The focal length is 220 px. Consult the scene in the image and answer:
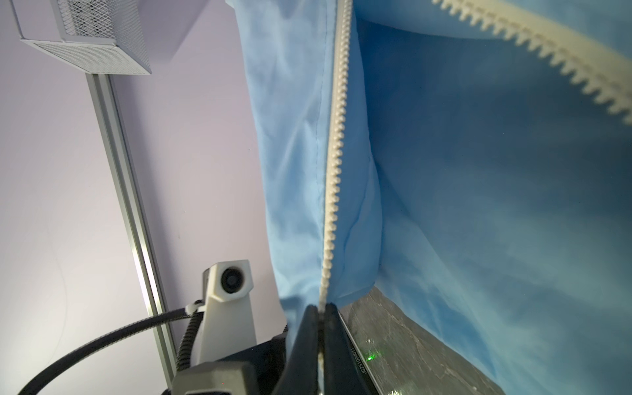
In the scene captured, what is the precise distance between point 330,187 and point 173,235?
57.2cm

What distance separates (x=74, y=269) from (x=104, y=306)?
9.9cm

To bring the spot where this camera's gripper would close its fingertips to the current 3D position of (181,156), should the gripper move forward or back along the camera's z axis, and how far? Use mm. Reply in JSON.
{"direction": "forward", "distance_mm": 408}

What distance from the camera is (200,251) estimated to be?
0.550 m

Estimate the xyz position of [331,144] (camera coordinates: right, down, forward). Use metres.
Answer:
(0.005, -0.016, 0.080)

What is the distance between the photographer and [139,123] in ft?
1.539

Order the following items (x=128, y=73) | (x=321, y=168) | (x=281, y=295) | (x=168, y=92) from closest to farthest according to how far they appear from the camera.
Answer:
1. (x=321, y=168)
2. (x=281, y=295)
3. (x=128, y=73)
4. (x=168, y=92)

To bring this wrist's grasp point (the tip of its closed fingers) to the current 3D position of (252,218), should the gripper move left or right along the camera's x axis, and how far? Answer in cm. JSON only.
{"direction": "left", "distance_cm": 17.0}

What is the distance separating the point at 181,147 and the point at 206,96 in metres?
0.121

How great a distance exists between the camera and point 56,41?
0.943 feet

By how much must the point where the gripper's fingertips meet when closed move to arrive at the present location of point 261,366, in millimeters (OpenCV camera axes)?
(-35, 52, 43)

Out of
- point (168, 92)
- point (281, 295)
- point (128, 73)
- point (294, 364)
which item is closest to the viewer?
point (294, 364)

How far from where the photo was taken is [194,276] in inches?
21.90

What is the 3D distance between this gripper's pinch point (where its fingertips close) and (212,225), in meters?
0.523

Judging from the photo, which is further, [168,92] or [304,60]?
[168,92]

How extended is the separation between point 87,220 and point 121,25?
1.220 ft

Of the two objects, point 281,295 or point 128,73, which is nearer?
point 281,295

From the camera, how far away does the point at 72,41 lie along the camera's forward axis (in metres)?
0.292

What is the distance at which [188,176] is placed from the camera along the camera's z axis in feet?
1.683

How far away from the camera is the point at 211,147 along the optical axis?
516 mm

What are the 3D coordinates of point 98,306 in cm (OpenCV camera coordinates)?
(-49.5, 24.4, 49.7)

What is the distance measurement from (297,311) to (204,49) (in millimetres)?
557

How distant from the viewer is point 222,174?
0.532 meters

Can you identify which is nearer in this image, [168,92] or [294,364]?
[294,364]

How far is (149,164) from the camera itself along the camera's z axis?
1.598 ft

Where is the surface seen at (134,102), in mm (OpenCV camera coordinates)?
(-384, -173, 460)

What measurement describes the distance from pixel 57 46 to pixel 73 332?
551 mm
